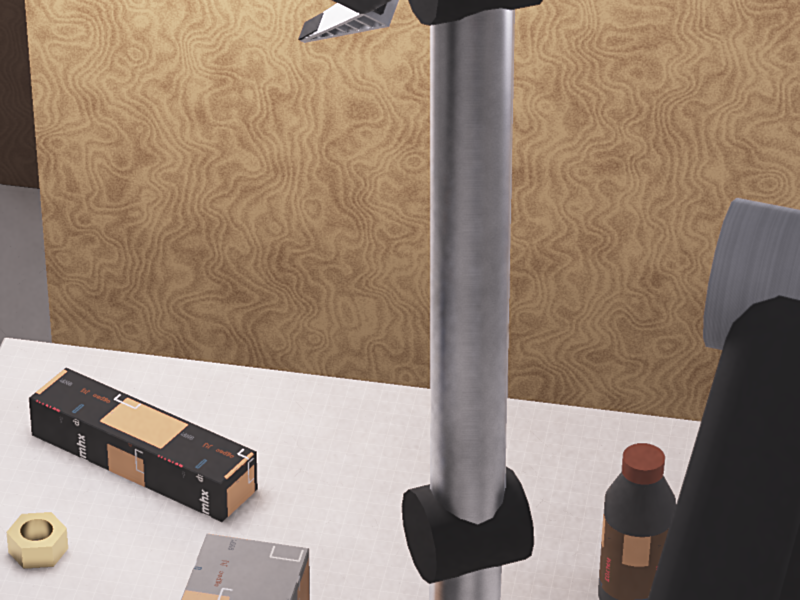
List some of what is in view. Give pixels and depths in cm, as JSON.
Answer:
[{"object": "bottle", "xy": [635, 524], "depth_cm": 199.4}, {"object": "box", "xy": [144, 444], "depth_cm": 213.7}]

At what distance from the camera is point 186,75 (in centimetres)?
230.4

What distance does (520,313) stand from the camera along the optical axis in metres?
2.39

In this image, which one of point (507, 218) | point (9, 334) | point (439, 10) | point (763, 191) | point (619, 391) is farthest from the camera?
point (9, 334)

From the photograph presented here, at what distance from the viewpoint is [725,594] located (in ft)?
3.83

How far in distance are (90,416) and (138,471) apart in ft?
0.19

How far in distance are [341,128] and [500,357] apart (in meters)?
0.61

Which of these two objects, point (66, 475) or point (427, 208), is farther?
point (427, 208)

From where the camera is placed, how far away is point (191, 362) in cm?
228.1

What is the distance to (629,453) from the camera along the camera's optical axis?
1.99 m

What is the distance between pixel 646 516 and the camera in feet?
6.54

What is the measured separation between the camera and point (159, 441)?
214.0cm

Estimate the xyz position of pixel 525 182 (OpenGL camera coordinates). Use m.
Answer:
(0.102, 0.096, -2.307)

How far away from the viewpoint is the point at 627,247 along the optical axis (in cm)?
232.7

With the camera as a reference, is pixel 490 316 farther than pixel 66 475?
No

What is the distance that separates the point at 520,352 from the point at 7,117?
1.74m

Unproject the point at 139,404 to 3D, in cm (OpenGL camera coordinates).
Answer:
(-20.0, -8.0, -217.5)

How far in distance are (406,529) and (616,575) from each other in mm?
244
